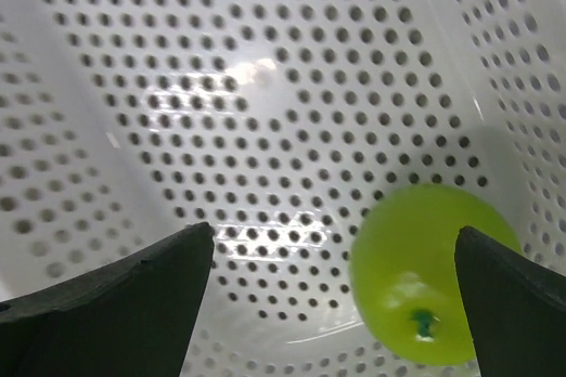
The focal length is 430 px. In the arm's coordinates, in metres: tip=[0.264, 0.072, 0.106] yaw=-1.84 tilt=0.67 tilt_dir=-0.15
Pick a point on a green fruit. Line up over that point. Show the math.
Green fruit: at (408, 300)
Going straight down, the gripper lands at: (353, 184)
Offset right in the image ≈ 0.029 m
Offset up in the image ≈ -0.034 m
Image right, in the arm's axes = (cos(yaw), sin(yaw)) = (cos(-1.84), sin(-1.84)) = (-0.266, -0.964)
Image up, in the arm's axes = (-sin(yaw), cos(yaw)) = (0.964, -0.266)
Move = offset right * image right + offset up * image up = 0.029 * (-0.266, -0.964) + (-0.034) * (0.964, -0.266) = (-0.040, -0.019) m
Goal = tip + move = (0.264, 0.072) + (-0.040, -0.019) = (0.224, 0.053) m
Distance to move = sqrt((-0.040)^2 + (-0.019)^2) = 0.044 m
Already lined up (within 0.02 m)? 0.044 >= 0.02, so no
